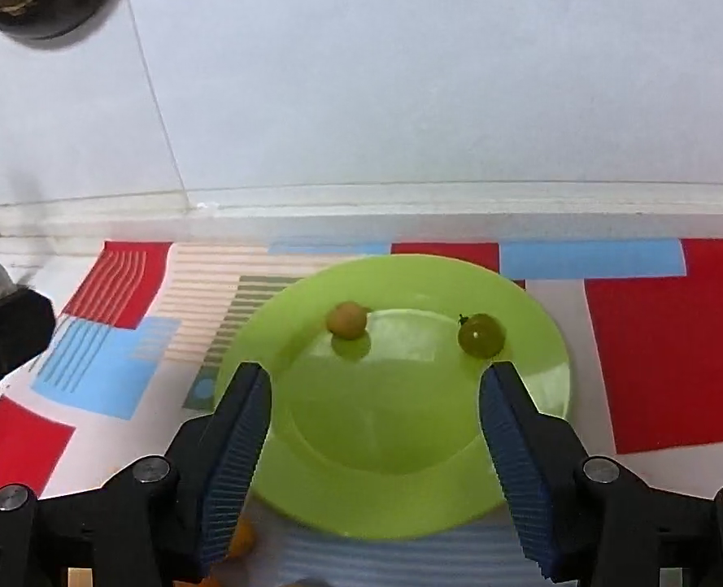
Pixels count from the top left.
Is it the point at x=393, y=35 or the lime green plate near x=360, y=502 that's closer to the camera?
The lime green plate near x=360, y=502
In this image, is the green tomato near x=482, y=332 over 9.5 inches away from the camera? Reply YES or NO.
YES
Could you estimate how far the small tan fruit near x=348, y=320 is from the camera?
Around 13.2 inches
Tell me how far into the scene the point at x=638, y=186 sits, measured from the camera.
Around 13.7 inches
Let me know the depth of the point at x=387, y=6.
Around 11.5 inches
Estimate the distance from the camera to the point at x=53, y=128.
Around 15.8 inches
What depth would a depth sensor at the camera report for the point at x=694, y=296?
Around 12.6 inches
